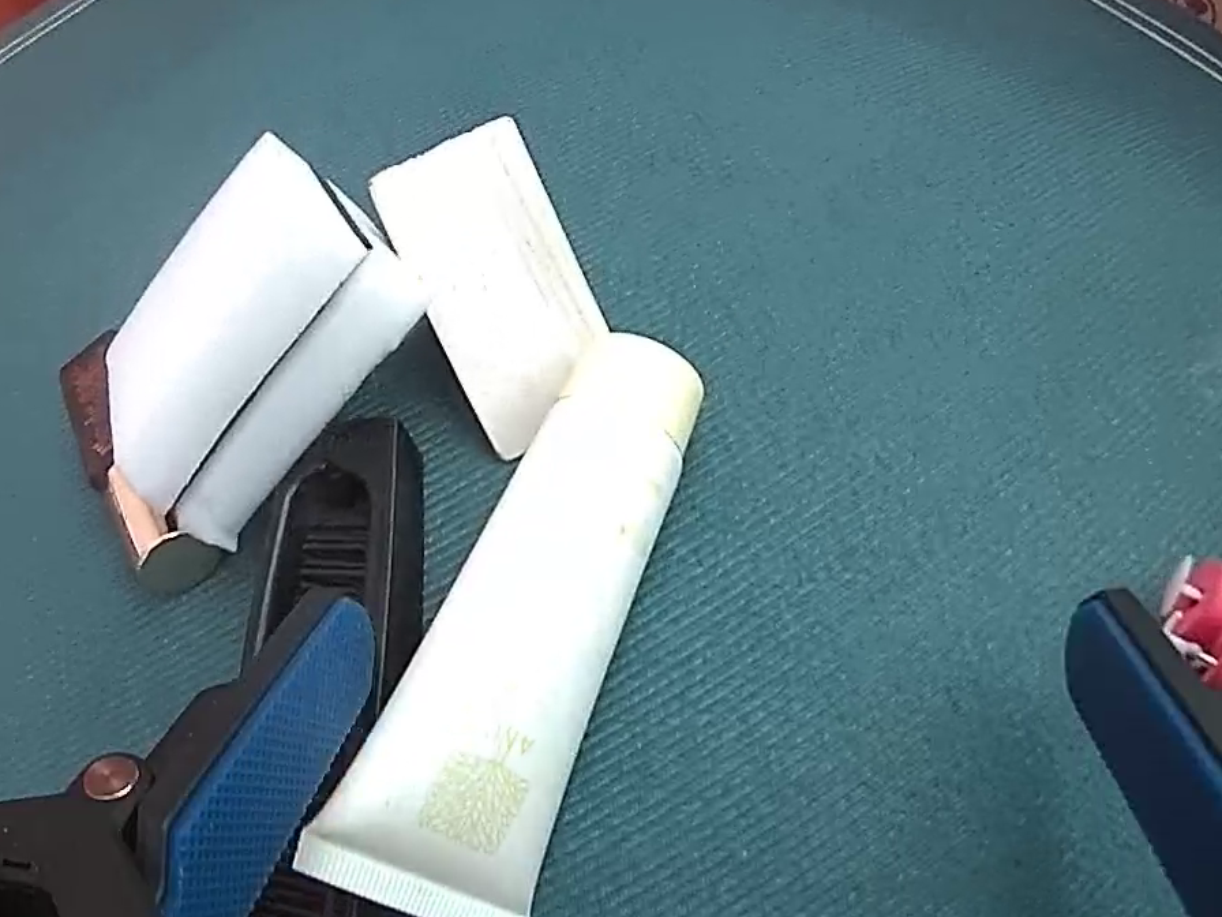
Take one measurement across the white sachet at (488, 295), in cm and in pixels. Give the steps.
Real size ≈ 3.0 cm
Endpoints: (430, 323), (574, 255)
Size in pixels = sqrt((574 - 430)^2 + (323 - 255)^2) = 159 px
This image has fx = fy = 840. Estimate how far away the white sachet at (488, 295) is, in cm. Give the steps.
Distance from the camera = focal length * real size / size in pixels = 840 * 3.0 / 159 = 15.8 cm
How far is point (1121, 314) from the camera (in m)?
0.169
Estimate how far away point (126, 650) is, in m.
0.129
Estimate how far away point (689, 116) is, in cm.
20.8
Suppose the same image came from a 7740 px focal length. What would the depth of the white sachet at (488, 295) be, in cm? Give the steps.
Distance from the camera = focal length * real size / size in pixels = 7740 * 3.0 / 159 = 146.0 cm
